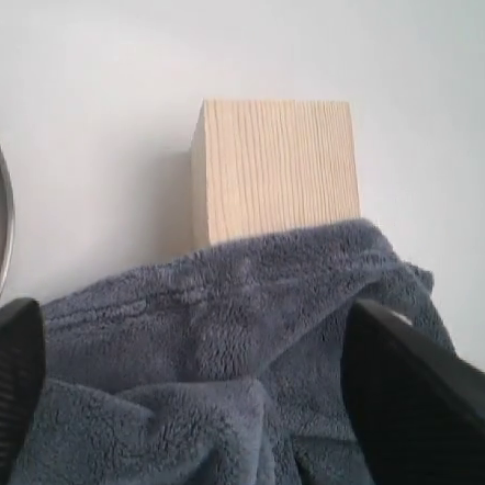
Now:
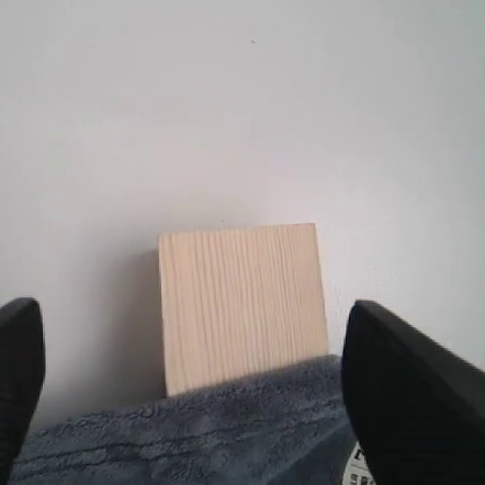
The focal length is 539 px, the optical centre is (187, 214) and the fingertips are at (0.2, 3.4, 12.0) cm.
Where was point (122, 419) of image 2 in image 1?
[163, 269]
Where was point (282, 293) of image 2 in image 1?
[318, 163]
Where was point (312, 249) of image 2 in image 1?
[346, 126]
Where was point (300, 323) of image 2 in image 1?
[333, 190]
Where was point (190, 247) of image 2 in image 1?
[233, 113]
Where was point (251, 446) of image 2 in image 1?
[288, 292]
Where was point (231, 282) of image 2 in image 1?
[271, 148]
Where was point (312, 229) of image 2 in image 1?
[346, 108]
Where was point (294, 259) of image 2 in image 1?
[329, 133]
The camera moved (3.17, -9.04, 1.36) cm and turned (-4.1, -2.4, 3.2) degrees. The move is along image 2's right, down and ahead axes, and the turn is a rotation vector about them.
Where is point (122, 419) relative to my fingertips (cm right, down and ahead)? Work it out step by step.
In image 1: (163, 269)
Lens distortion: small
Corrected for the turn = (163, 269) rotated by (4.1, 2.4, -3.2) degrees = (188, 231)
Parallax in y = 231 − 419 = -188 px
Pixels from centre = 231 − 214 = 17 px
Depth = (focal length × move down − pixels from centre × move ahead) / parallax = (539 × (-9.04) − 17 × 1.36) / (-188) = (-4872.56 − 23.12) / (-188) = -4895.68 / (-188) = 26.0 cm
Right of the camera = (x − centre x) × depth / focal length = (122 − 187) × 26.0 / 539 = -3.1 cm
Down from the camera = (y − centre y) × depth / focal length = (419 − 214) × 26.0 / 539 = 9.9 cm
Offset = (right, down, depth) − fingertips = (-3.1, 9.9, 26.0) − (0.2, 3.4, 12.0) = (-3.3, 6.5, 14.0) cm
Between the fingers? no
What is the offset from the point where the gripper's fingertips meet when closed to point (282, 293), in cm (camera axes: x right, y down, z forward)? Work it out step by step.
In image 1: (318, 163)
Lens distortion: small
Corrected for the turn = (318, 163) rotated by (4.1, 2.4, -3.2) degrees = (339, 115)
Parallax in y = 115 − 293 = -178 px
Pixels from centre = 115 − 214 = -99 px
Depth = (focal length × move down − pixels from centre × move ahead) / parallax = (539 × (-9.04) − (-99) × 1.36) / (-178) = (-4872.56 − (-134.64)) / (-178) = -4737.92 / (-178) = 26.6 cm
Right of the camera = (x − centre x) × depth / focal length = (282 − 187) × 26.6 / 539 = 4.7 cm
Down from the camera = (y − centre y) × depth / focal length = (293 − 214) × 26.6 / 539 = 3.9 cm
Offset = (right, down, depth) − fingertips = (4.7, 3.9, 26.6) − (0.2, 3.4, 12.0) = (4.5, 0.5, 14.6) cm
Between the fingers? no
